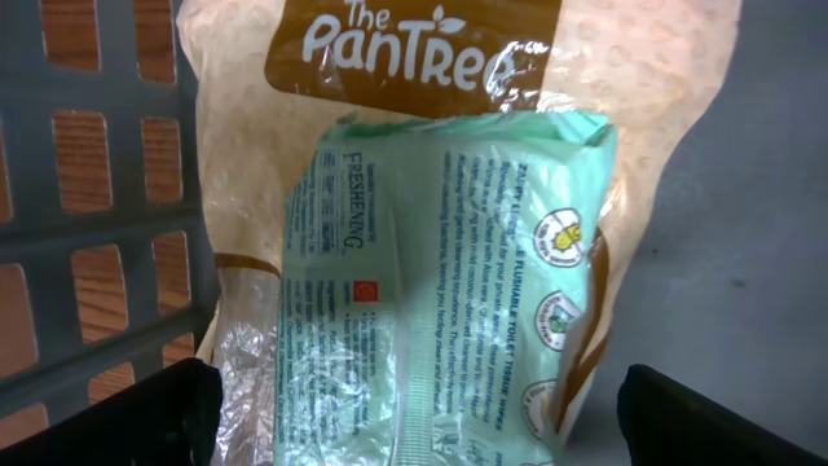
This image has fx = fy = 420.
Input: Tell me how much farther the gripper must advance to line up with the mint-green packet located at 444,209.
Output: 9 mm
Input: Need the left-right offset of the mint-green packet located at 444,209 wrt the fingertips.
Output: 7 mm to the right
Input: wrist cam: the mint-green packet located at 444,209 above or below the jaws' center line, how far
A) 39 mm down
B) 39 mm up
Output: B
